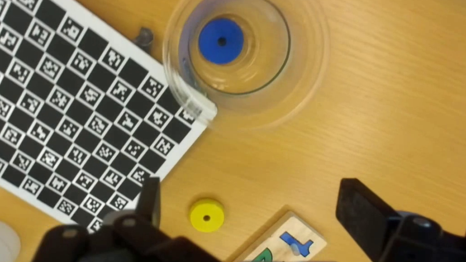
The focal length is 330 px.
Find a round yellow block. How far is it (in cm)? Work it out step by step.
Position in the image: (207, 213)
Edge pixels: (189, 215), (224, 215)
Apparent size = 224 − 189 = 35 px
Physical size ≈ 3.5 cm
Depth = focal length × physical size / apparent size = 330 × 3.5 / 35 = 33.0 cm
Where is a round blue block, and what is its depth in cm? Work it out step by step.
Position in the image: (221, 39)
Edge pixels: (221, 18), (221, 64)
Apparent size = 64 − 18 = 46 px
Physical size ≈ 3.7 cm
Depth = focal length × physical size / apparent size = 330 × 3.7 / 46 = 26.5 cm
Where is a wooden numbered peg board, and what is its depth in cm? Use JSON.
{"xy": [292, 242], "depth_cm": 34.4}
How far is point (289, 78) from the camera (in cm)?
29.5
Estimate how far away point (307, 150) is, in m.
0.32
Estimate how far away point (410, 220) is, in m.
0.12
